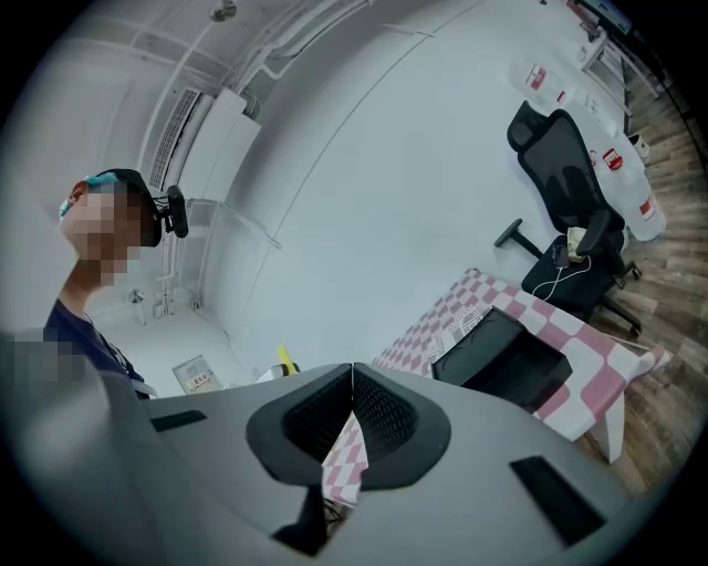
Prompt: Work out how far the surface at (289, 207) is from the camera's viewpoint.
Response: 1.317 meters

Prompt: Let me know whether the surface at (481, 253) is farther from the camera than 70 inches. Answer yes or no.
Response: No

